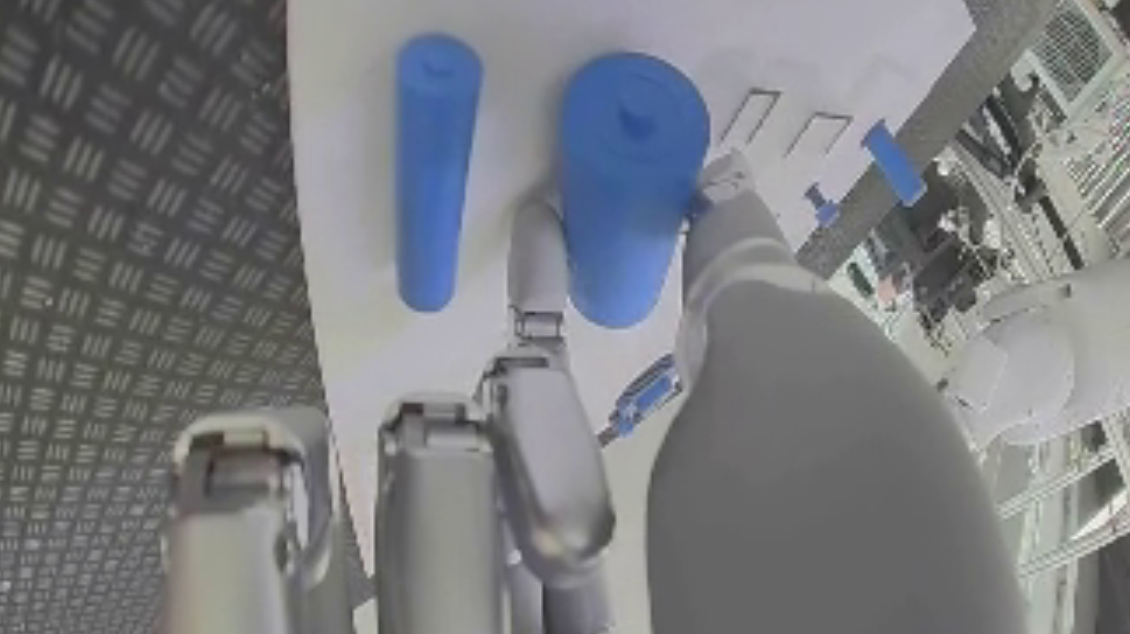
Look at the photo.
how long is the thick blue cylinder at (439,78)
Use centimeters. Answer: 5.0 centimeters or so.
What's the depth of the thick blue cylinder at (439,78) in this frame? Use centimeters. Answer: 6.6 centimeters from the camera.
